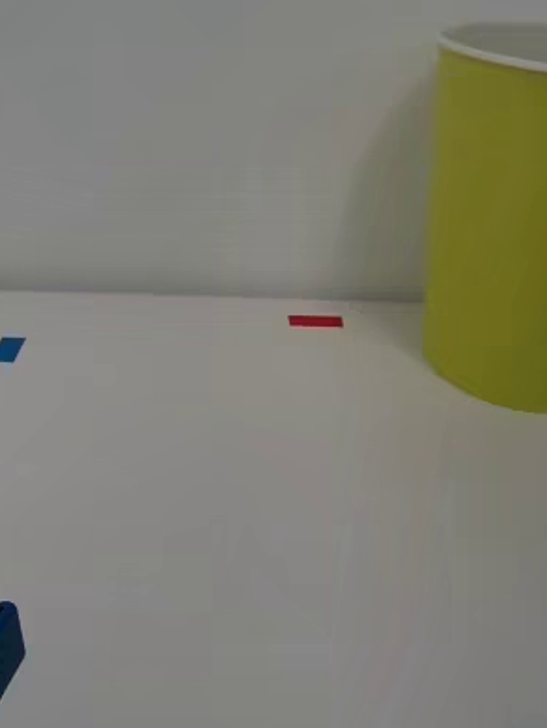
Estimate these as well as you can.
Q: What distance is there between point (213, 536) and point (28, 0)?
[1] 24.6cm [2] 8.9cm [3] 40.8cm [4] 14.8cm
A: [3] 40.8cm
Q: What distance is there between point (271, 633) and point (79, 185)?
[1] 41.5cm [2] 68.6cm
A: [1] 41.5cm
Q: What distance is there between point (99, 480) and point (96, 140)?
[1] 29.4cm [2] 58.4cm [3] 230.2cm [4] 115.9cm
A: [1] 29.4cm
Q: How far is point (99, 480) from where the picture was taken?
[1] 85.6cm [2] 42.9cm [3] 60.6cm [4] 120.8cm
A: [2] 42.9cm
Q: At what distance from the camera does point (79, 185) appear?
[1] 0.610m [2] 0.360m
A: [1] 0.610m
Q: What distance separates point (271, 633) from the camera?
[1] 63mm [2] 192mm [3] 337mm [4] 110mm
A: [3] 337mm
